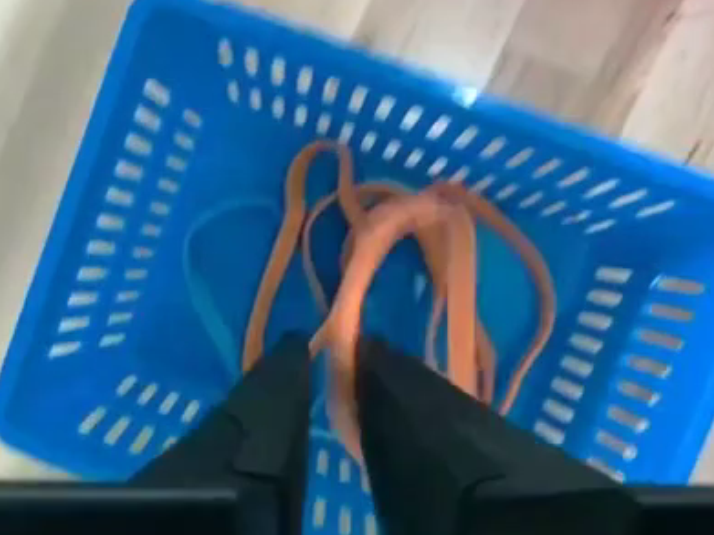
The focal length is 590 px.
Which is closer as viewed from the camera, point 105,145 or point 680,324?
point 105,145

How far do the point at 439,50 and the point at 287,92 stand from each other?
0.194 feet

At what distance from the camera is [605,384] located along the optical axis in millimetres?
167

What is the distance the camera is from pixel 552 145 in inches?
5.41

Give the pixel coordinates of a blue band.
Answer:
[220,280]

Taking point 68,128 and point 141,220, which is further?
point 68,128

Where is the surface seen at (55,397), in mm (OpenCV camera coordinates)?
(-76, 33, 140)

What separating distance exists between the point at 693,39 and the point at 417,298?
0.116 metres

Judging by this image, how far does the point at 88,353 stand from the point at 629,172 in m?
0.141

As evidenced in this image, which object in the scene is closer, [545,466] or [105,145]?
[545,466]

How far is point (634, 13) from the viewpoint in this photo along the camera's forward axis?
7.59 inches

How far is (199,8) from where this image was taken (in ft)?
0.420

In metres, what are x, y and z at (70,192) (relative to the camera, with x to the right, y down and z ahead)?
(-0.066, -0.017, 0.128)

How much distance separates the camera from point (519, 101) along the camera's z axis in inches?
7.53

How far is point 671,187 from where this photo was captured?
13.9cm

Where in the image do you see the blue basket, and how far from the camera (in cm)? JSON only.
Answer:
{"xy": [110, 353], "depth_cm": 16.5}

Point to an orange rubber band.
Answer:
(419, 234)

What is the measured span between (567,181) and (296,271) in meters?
0.079

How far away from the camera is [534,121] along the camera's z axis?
134mm

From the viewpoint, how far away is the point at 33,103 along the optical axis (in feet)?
0.589
